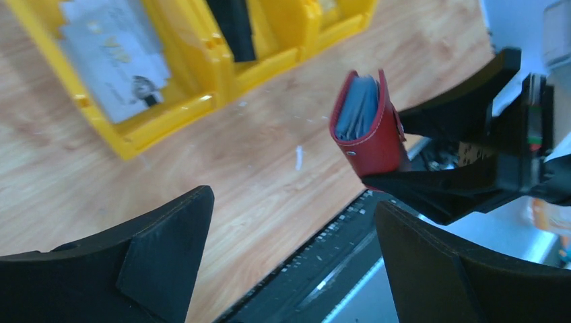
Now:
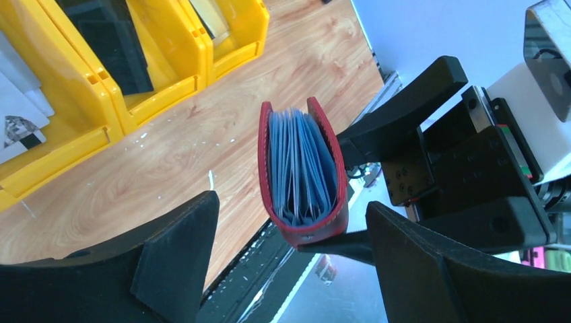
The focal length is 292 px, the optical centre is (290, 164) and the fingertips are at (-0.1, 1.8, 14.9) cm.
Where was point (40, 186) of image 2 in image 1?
[155, 143]
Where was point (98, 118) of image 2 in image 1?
[207, 84]
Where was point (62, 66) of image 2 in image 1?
[183, 32]
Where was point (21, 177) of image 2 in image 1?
[142, 133]
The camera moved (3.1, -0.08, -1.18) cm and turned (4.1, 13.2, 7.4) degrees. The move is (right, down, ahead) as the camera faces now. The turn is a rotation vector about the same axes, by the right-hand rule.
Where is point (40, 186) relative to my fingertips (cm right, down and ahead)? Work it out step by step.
Match in image 1: (155, 143)
Lens distortion: small, but the parallax is too slight for a reliable depth
Depth by eye: about 26.1 cm
Right of the camera: about -22.8 cm
Down from the camera: about 2.0 cm
Offset = (right, down, depth) - fingertips = (-22.8, 2.0, 26.1) - (-0.1, 1.8, 14.9) = (-22.7, 0.2, 11.2) cm
Between the fingers? no
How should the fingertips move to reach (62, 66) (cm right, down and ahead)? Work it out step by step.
Match in image 1: (183, 32)
Lens distortion: small, but the parallax is too slight for a reliable depth
Depth by eye: about 25.8 cm
Right of the camera: about -20.5 cm
Down from the camera: about -8.8 cm
Offset = (right, down, depth) - fingertips = (-20.5, -8.8, 25.8) - (-0.1, 1.8, 14.9) = (-20.4, -10.6, 10.9) cm
Between the fingers? no
